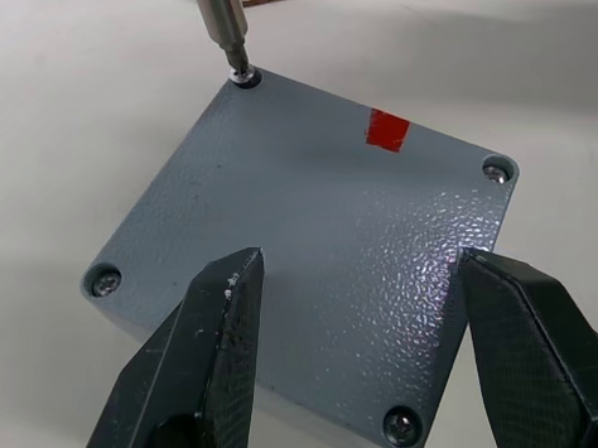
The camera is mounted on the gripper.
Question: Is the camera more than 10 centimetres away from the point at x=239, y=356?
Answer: No.

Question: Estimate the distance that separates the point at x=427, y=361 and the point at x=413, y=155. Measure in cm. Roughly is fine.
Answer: Best guess: 5 centimetres.

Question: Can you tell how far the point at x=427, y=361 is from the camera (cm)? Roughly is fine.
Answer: Close to 9 centimetres.

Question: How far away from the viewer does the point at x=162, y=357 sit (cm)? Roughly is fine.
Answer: It's about 6 centimetres away.

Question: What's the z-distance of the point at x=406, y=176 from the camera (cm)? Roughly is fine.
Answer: Roughly 12 centimetres.

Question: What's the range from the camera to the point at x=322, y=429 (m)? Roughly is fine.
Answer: The camera is 0.10 metres from the point at x=322, y=429.

